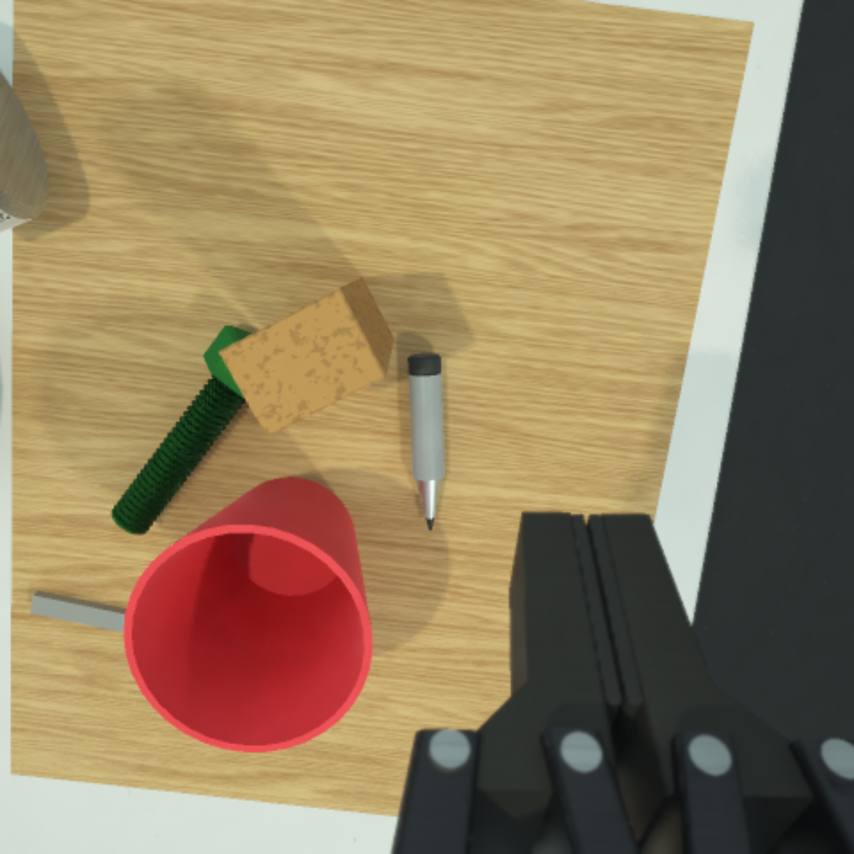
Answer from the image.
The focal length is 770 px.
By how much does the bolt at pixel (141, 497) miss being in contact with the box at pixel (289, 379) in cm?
0.4

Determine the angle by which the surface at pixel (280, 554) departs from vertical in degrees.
90

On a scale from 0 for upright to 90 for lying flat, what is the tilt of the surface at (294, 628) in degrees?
8

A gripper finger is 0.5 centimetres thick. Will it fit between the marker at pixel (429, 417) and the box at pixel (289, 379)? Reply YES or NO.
YES.

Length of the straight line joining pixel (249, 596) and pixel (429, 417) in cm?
12.4

